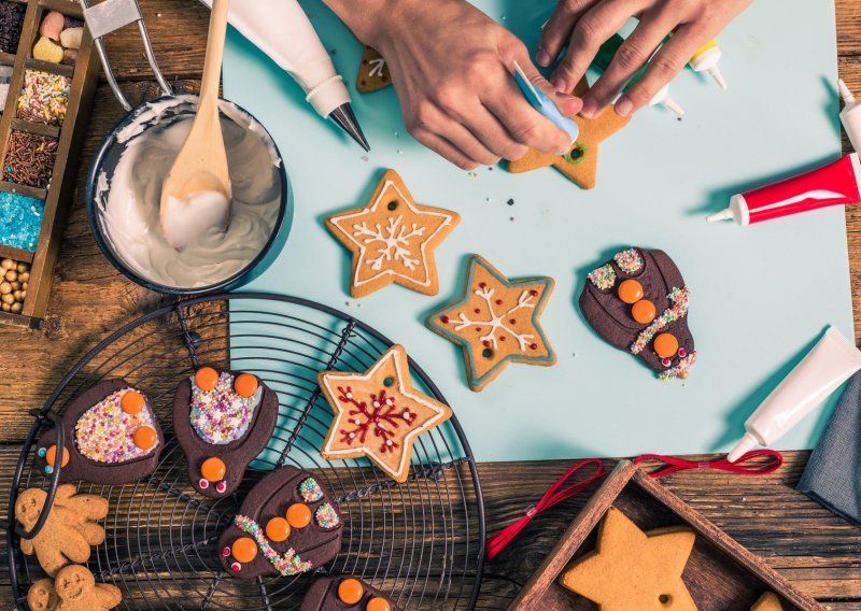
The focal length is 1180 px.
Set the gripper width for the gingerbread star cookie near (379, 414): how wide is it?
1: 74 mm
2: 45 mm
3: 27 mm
1
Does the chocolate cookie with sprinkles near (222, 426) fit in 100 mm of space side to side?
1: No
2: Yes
2
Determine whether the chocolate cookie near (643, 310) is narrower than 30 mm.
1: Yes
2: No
2
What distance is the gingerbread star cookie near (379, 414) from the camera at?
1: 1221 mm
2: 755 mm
2
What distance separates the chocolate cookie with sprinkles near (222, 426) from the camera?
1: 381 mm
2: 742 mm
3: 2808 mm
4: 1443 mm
2
